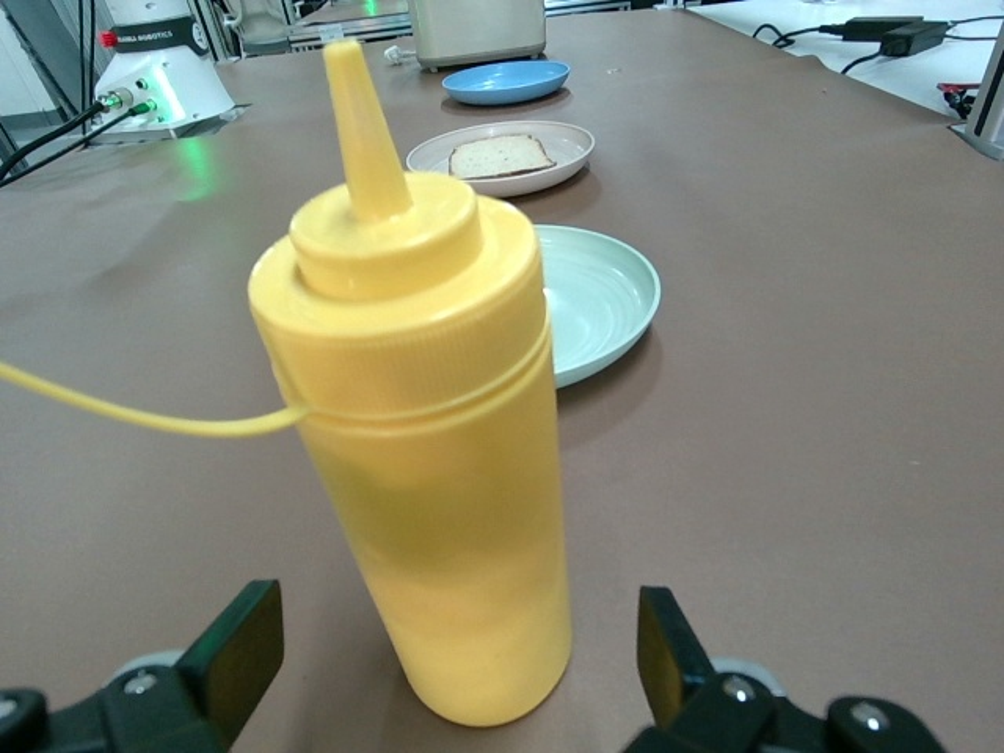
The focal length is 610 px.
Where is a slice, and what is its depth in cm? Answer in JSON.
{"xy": [498, 157], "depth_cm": 64.0}
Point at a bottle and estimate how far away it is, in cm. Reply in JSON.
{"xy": [424, 472], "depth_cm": 12.7}
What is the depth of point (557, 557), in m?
0.18
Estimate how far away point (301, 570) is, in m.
0.27
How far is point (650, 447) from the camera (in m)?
0.30
